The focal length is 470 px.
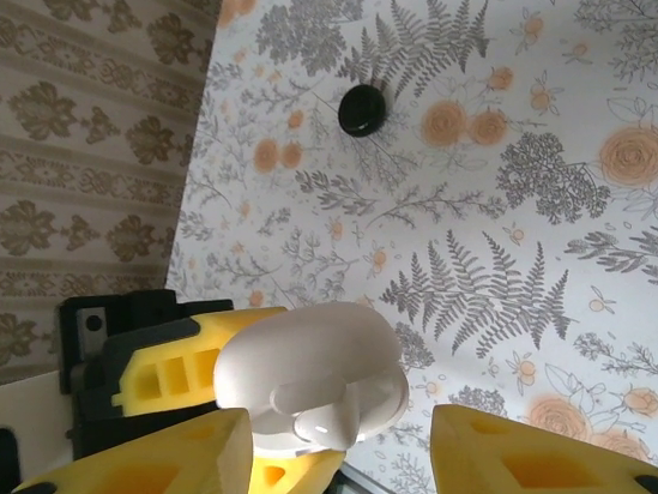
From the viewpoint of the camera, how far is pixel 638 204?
0.31 metres

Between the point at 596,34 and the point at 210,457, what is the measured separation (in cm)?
38.2

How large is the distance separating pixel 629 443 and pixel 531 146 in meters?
0.22

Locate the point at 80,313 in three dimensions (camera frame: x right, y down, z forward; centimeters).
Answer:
(-9.1, 2.4, 17.2)

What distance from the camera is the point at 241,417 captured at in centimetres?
8.5

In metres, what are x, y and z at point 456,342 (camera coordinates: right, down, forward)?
(0.104, 0.078, 0.379)

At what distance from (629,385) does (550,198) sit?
0.452 feet

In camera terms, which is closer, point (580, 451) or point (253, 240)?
point (580, 451)

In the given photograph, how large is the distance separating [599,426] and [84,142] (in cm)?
62.5

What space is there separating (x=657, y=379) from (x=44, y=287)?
65.3 centimetres

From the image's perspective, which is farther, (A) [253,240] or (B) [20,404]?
(A) [253,240]

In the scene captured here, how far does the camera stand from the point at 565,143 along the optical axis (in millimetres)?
338

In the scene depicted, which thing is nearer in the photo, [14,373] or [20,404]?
[20,404]

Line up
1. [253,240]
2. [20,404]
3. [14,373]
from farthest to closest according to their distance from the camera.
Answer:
[14,373]
[253,240]
[20,404]

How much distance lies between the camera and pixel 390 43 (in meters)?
0.44

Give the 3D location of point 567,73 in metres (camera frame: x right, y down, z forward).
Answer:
(0.176, -0.128, 0.341)

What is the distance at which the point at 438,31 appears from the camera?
1.346 ft

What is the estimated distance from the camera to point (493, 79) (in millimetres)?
376

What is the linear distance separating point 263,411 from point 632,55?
0.35 m

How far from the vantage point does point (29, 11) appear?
1.713 feet

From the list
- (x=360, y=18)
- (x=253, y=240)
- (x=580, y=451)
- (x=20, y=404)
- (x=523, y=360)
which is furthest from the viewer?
(x=253, y=240)

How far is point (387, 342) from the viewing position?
109 mm

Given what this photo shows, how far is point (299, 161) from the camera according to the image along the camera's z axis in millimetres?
504
